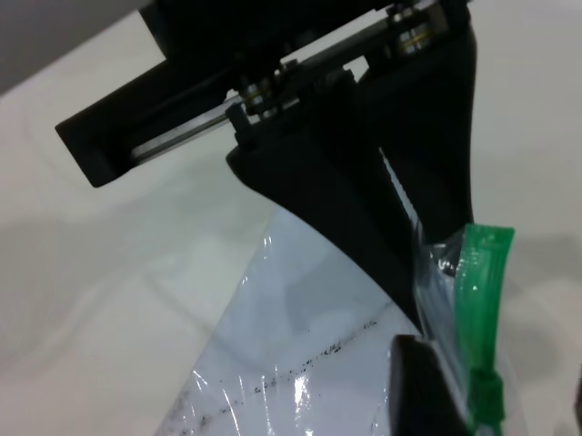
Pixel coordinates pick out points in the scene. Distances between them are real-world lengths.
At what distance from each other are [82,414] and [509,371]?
238 millimetres

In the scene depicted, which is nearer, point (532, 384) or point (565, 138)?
point (532, 384)

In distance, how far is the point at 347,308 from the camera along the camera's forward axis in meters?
0.306

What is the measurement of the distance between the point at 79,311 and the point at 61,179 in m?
0.111

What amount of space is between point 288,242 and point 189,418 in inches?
4.49

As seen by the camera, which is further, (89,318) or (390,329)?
(89,318)

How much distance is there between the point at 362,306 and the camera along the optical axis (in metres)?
0.304

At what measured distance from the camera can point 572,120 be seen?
0.318 metres

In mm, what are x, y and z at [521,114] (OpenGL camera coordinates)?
(139, 64, -329)

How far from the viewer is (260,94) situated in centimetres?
13.5

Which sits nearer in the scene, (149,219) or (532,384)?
(532,384)

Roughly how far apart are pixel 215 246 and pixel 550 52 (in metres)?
0.239

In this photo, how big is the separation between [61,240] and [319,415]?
22.2 centimetres

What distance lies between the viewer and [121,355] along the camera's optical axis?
337 millimetres

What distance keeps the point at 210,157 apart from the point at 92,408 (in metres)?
0.174

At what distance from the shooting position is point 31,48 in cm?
50.0

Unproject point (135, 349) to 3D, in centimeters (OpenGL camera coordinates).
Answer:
(-9.1, -7.6, -33.5)

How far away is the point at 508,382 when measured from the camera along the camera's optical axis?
0.268m

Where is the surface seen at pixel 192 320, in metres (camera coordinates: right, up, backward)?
(-0.056, -0.058, -0.331)

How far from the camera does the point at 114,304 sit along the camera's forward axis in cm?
35.4

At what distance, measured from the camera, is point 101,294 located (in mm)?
360

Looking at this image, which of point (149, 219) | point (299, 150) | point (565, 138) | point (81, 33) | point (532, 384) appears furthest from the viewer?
point (81, 33)

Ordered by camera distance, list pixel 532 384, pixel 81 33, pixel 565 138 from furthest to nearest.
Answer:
pixel 81 33, pixel 565 138, pixel 532 384
